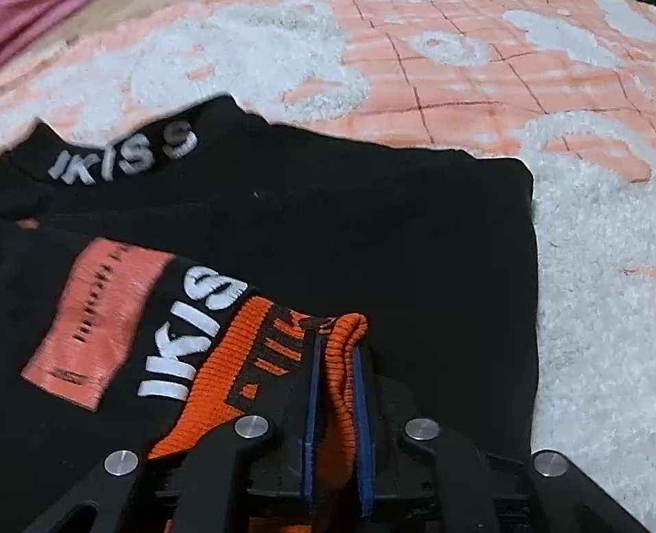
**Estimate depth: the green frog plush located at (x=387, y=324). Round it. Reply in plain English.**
There isn't a green frog plush in this view.

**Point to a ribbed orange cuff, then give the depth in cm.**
(x=265, y=360), 12cm

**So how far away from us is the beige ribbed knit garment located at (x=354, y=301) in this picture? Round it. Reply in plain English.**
I don't see any beige ribbed knit garment in this image.

